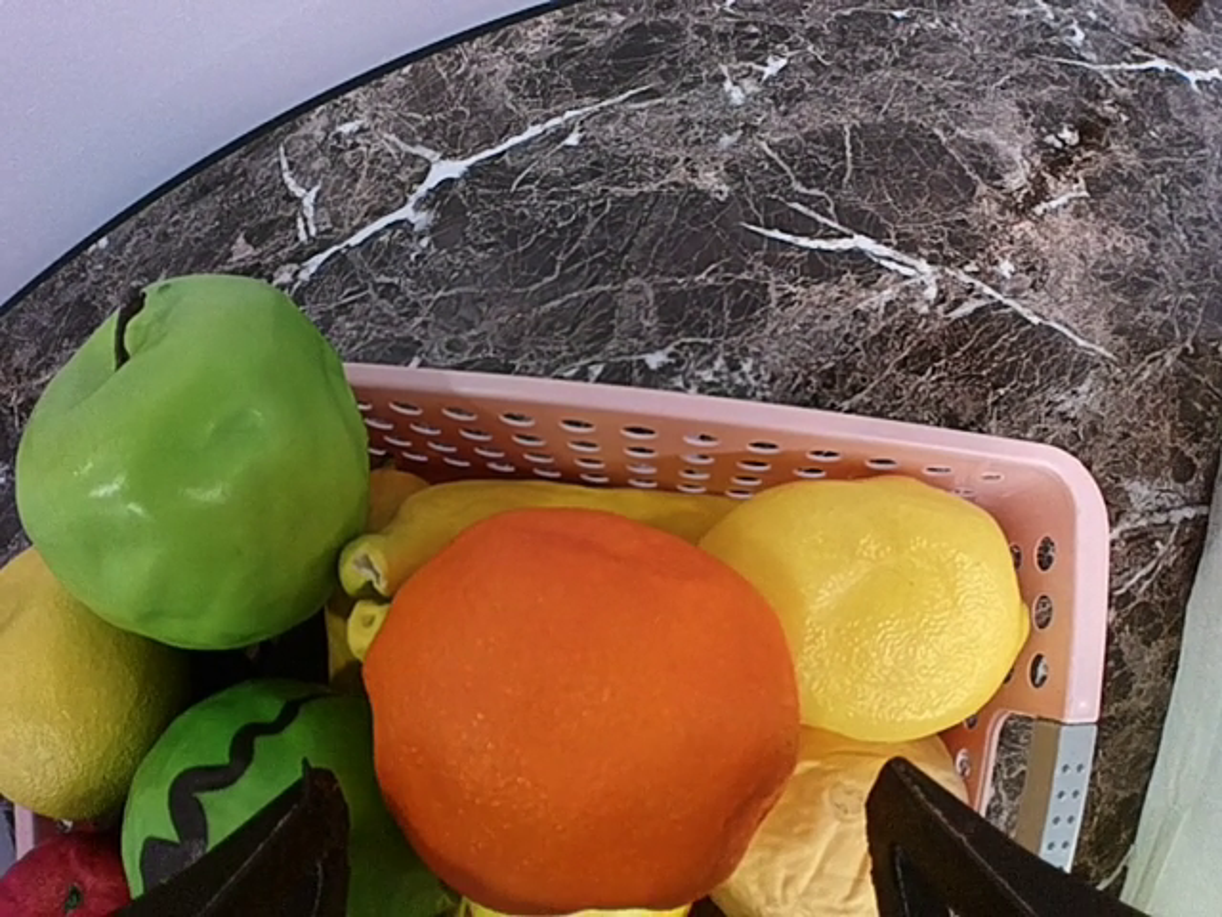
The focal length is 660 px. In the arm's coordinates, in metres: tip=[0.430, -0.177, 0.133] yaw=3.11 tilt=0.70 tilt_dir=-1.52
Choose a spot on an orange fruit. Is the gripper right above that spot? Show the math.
Orange fruit: at (583, 688)
Where the gripper would land: (610, 808)
Gap right in the picture ~ -0.002 m
Gap up in the picture ~ 0.021 m
Picture right, in the arm's axes = (cos(yaw), sin(yaw)) = (cos(3.11), sin(3.11)) = (-1.000, 0.032)
Picture up, in the arm's axes = (-sin(yaw), cos(yaw)) = (-0.032, -1.000)
Move = gap right * picture right + gap up * picture up = -0.002 * (-1.000, 0.032) + 0.021 * (-0.032, -1.000) = (0.001, -0.021) m
New position = tip + move = (0.430, -0.177) + (0.001, -0.021) = (0.431, -0.198) m
Length of the move = sqrt(0.001**2 + (-0.021)**2) = 0.021 m
Lined up (within 0.02 m)? 0.021 >= 0.02, so no
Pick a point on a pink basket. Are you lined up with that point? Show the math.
Pink basket: at (447, 425)
Where the gripper would land: (610, 808)
Gap right in the picture ~ -0.043 m
Gap up in the picture ~ 0.081 m
Picture right, in the arm's axes = (cos(yaw), sin(yaw)) = (cos(3.11), sin(3.11)) = (-1.000, 0.032)
Picture up, in the arm's axes = (-sin(yaw), cos(yaw)) = (-0.032, -1.000)
Move = gap right * picture right + gap up * picture up = -0.043 * (-1.000, 0.032) + 0.081 * (-0.032, -1.000) = (0.040, -0.082) m
New position = tip + move = (0.430, -0.177) + (0.040, -0.082) = (0.470, -0.259) m
Length of the move = sqrt(0.040**2 + (-0.082)**2) = 0.091 m
Lined up (within 0.02 m)? 0.091 >= 0.02, so no
